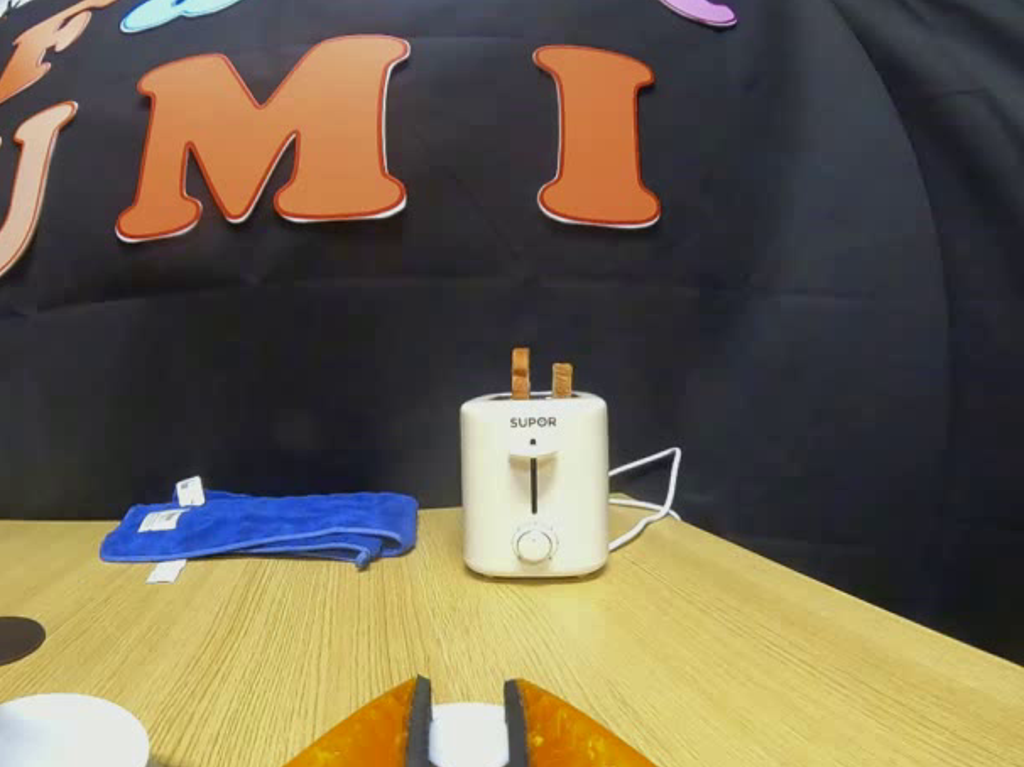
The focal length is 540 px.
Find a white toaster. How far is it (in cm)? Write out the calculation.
Location: (534, 438)
Edges: (461, 487), (608, 484)
Apparent size = sqrt((608 - 461)^2 + (487 - 484)^2) = 147 px
True size: about 12.2 cm
Distance from the camera = focal length * true size / apparent size = 540 * 12.2 / 147 = 44.8 cm
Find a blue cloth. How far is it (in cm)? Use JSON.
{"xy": [355, 526], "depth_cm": 55.2}
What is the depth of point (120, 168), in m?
0.520
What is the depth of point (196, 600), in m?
0.412
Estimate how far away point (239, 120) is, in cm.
52.4
